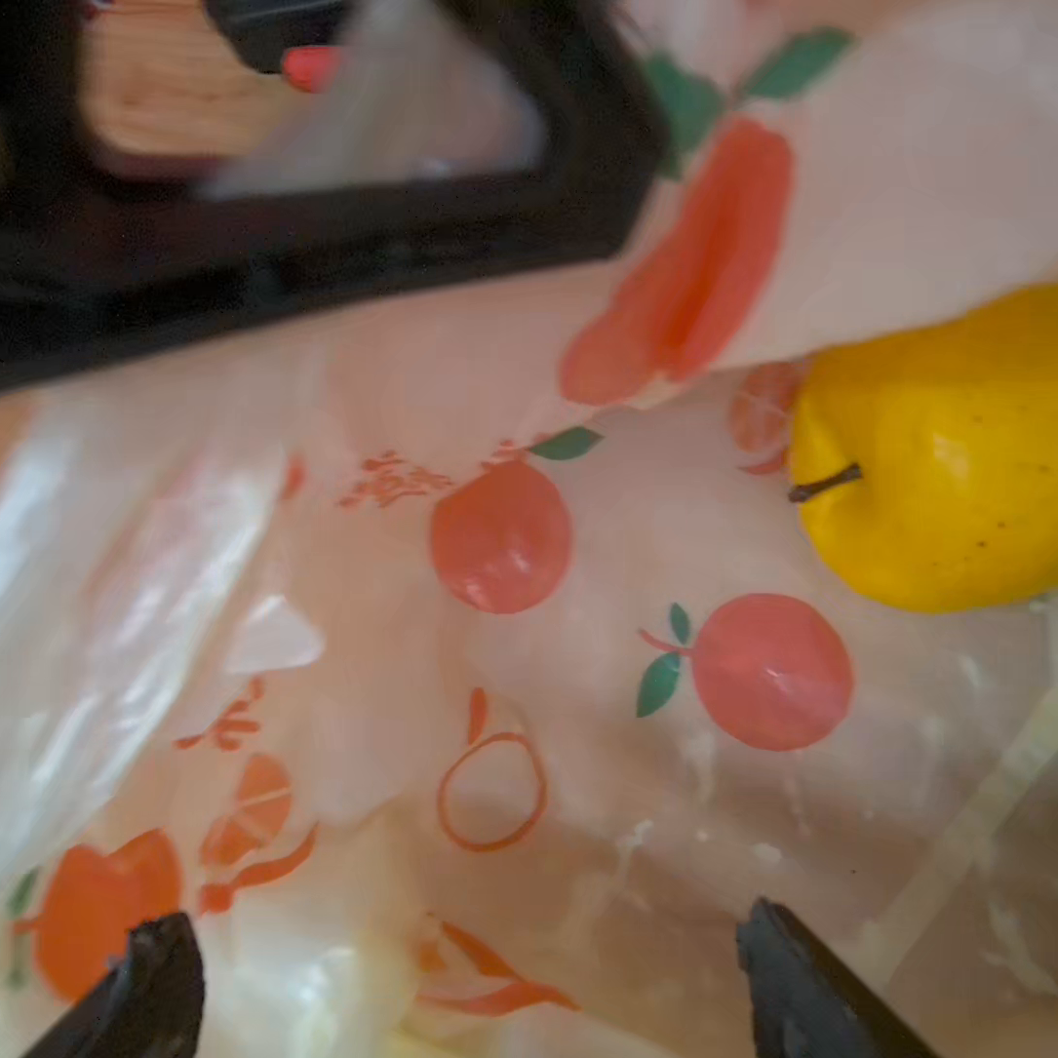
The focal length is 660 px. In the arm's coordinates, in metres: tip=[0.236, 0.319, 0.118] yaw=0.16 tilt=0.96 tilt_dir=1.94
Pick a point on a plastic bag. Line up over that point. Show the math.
Plastic bag: at (450, 777)
Where the gripper would land: (577, 928)
Error right in the picture: about -0.036 m
Error up in the picture: about 0.039 m
Picture right, in the arm's axes = (cos(yaw), sin(yaw)) = (cos(0.16), sin(0.16)) = (0.987, 0.159)
Picture up, in the arm's axes = (-sin(yaw), cos(yaw)) = (-0.159, 0.987)
Move = error right * picture right + error up * picture up = -0.036 * (0.987, 0.159) + 0.039 * (-0.159, 0.987) = (-0.042, 0.033) m
New position = tip + move = (0.236, 0.319) + (-0.042, 0.033) = (0.194, 0.352) m
Length of the move = sqrt((-0.042)^2 + 0.033^2) = 0.053 m
Lined up before the move (within 0.02 m)? 0.053 >= 0.02, so no
